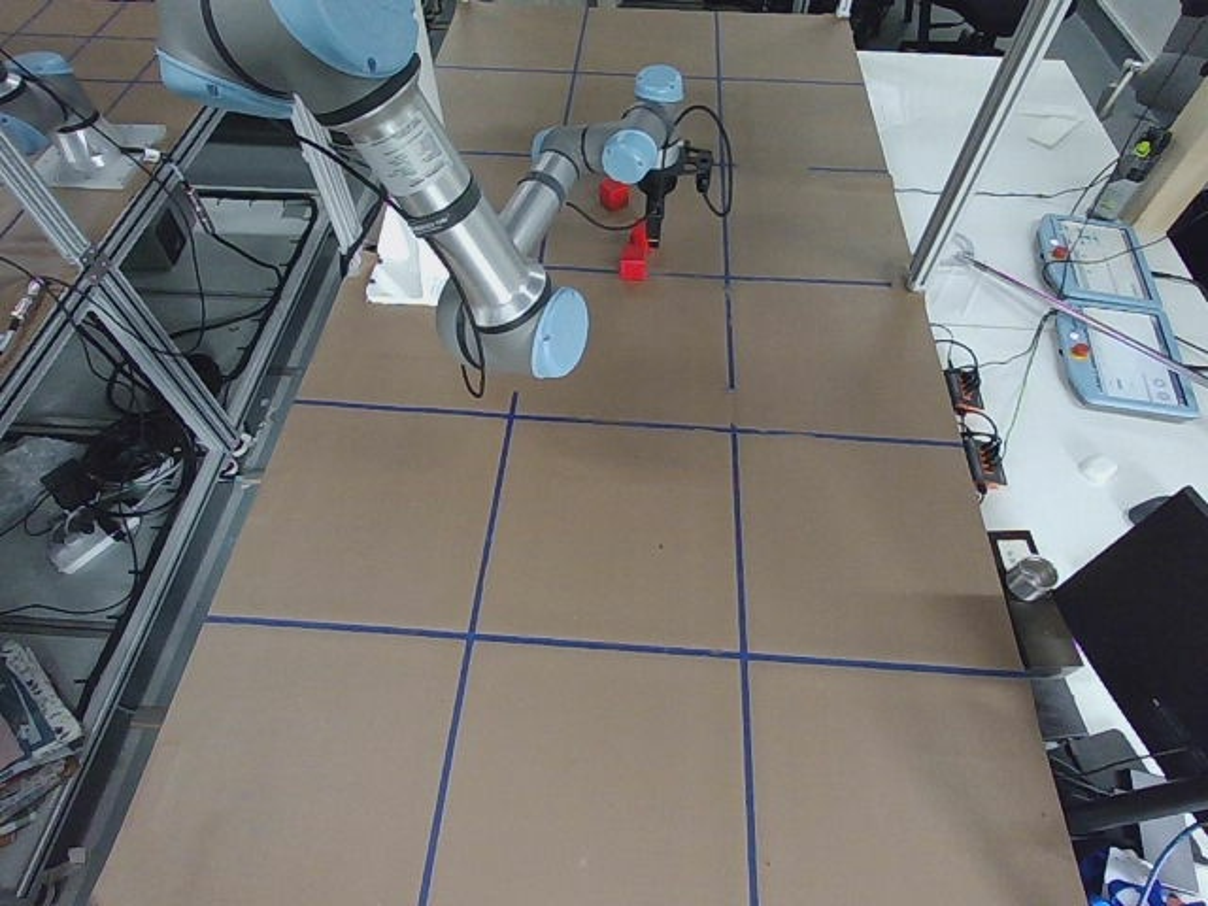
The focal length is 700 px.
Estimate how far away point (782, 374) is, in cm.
131.3
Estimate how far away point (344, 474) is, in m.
1.186
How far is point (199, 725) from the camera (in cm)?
95.4
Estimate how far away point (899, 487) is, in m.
1.172
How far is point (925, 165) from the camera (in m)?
1.871
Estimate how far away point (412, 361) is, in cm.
133.2
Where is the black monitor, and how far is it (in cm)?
(1135, 612), 86.1 cm
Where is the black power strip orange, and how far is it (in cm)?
(963, 384), 138.5 cm
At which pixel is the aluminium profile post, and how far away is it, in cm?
(1035, 29), 102.0 cm
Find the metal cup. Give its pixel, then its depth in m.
(1027, 580), 1.082 m
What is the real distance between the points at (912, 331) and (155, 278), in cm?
252.0
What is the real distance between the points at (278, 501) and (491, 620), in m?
0.423
